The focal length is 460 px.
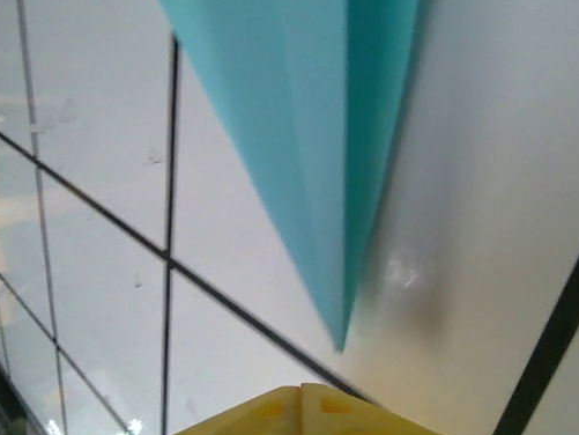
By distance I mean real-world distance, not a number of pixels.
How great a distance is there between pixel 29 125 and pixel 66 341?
4.15 inches

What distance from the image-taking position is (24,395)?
0.316m

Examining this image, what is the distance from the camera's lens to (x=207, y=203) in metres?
0.120

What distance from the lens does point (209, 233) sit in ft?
0.400

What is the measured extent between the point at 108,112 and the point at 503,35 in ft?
0.390

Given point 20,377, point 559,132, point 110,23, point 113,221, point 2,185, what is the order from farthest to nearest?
point 20,377
point 2,185
point 113,221
point 110,23
point 559,132

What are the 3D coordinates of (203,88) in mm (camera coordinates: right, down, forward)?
(-20, -31, 111)

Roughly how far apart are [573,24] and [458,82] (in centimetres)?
1.6

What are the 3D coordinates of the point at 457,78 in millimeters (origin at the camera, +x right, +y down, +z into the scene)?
(25, -21, 70)

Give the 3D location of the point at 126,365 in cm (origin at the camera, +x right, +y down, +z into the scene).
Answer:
(-6.5, 5.9, 17.9)

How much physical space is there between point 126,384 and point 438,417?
5.54 inches

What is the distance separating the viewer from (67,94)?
0.162 m

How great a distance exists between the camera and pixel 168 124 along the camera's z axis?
12.5 centimetres

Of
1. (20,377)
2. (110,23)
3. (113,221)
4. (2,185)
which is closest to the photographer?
(110,23)

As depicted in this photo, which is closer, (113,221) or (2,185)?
(113,221)

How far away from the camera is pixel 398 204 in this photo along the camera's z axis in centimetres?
8.1

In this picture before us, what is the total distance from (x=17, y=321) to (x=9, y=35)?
17.6 cm

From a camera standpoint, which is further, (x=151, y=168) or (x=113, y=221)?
(x=113, y=221)

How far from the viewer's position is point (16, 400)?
33.6cm

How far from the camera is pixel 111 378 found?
0.193 m

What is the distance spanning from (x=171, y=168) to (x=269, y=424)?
0.258 feet

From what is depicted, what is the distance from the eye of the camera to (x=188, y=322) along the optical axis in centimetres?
13.9

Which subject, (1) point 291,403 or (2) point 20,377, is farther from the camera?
(2) point 20,377
